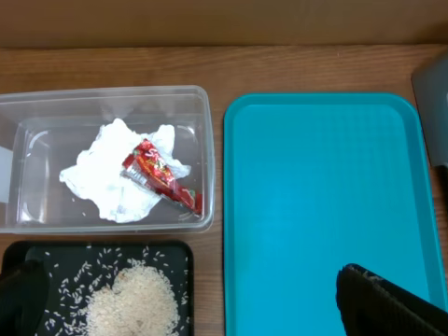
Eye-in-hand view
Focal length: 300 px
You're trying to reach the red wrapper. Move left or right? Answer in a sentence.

Relative to the end effector, the red wrapper falls on the left.

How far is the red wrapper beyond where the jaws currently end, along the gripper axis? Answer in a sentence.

Ignoring sideways offset, the red wrapper is ahead of the fingertips along the gripper's axis by 31.1 centimetres.

